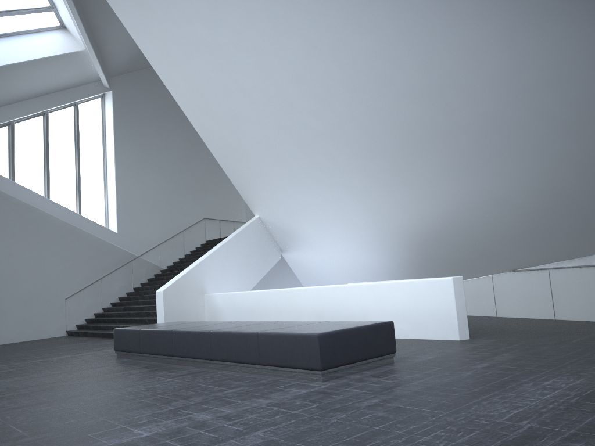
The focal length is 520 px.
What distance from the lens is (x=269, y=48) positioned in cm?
1071

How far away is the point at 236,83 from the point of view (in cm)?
1249

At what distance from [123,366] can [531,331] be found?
724cm

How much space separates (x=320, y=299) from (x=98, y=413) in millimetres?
6544

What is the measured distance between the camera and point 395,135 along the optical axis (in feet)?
35.0

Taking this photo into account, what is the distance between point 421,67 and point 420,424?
6.51 metres

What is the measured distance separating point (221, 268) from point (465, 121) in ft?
29.8

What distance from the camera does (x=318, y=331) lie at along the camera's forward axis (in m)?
6.39

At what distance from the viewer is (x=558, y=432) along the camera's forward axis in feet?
11.8

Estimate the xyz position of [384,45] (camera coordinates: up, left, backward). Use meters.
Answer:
(3.08, -1.50, -8.90)

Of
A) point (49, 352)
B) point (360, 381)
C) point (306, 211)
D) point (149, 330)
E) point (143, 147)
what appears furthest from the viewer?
point (143, 147)

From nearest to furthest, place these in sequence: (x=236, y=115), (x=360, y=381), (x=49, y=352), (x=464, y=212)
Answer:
(x=360, y=381) < (x=464, y=212) < (x=49, y=352) < (x=236, y=115)

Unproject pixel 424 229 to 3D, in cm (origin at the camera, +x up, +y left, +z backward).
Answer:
(-15, -320, -1297)

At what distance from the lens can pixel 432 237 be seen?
13062 millimetres

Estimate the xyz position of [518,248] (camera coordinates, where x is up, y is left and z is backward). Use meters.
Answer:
(-0.57, -4.89, -11.44)

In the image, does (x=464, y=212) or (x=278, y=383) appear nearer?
(x=278, y=383)

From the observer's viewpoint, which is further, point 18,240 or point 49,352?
point 18,240

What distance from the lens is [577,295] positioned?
34.7ft

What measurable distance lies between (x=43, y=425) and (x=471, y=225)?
9.50m

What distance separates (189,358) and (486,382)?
183 inches

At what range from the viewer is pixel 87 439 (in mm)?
4344

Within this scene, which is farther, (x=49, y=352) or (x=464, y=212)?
(x=49, y=352)

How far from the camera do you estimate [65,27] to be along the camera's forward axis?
17.8m
